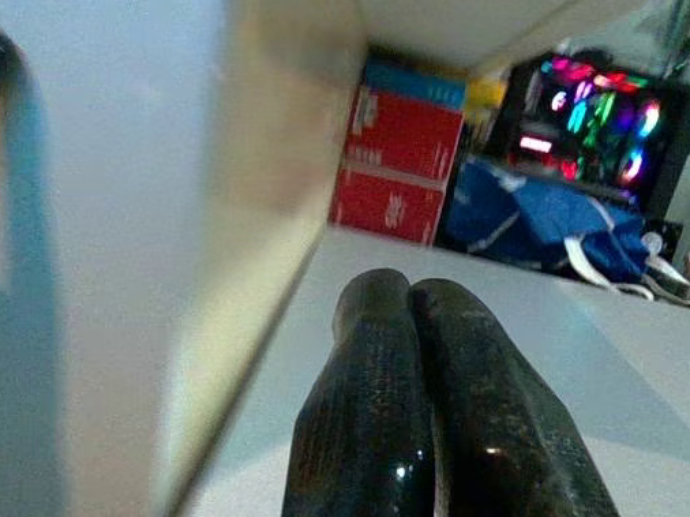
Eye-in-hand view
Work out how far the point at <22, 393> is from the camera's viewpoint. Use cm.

about 23.7 cm

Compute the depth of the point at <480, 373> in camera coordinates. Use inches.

about 2.6 in

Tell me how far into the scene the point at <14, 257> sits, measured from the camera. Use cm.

about 21.9 cm

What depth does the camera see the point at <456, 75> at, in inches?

about 33.2 in

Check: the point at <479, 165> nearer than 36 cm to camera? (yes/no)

no

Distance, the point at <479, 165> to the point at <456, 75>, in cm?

about 15.1 cm

